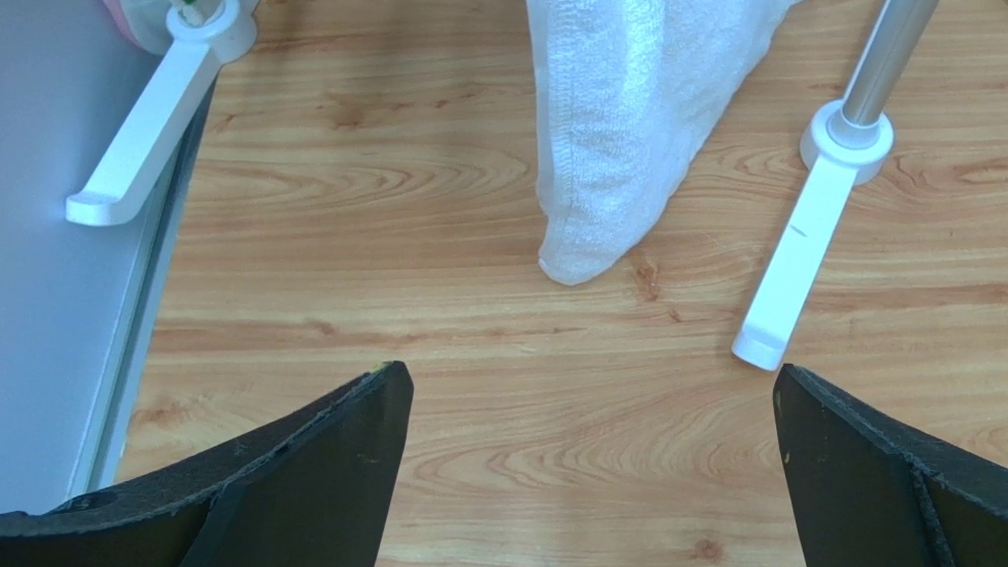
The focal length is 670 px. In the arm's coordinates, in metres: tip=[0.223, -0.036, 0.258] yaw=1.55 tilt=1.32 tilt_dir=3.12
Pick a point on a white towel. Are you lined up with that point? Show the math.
White towel: pixel (642, 79)
Spot straight below the gripper: (601, 522)
Error right in the image ≈ 0.018 m
Error up in the image ≈ 0.150 m
Image right, in the arm's axes = (cos(yaw), sin(yaw)) = (cos(1.55), sin(1.55)) = (0.021, 1.000)
Image up, in the arm's axes = (-sin(yaw), cos(yaw)) = (-1.000, 0.021)
Move = error right · image right + error up · image up = 0.018 · (0.021, 1.000) + 0.150 · (-1.000, 0.021) = (-0.150, 0.021) m
Goal = tip + move = (0.223, -0.036) + (-0.150, 0.021) = (0.073, -0.015) m
Length of the move = √((-0.150)² + 0.021²) = 0.151 m
Lined up (within 0.02 m)? 0.151 ≥ 0.02, so no
